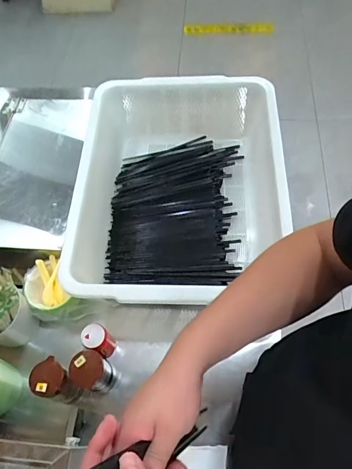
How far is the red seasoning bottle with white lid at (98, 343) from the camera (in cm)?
72.3
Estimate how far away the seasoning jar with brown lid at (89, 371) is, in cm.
69.1
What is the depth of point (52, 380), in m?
0.65
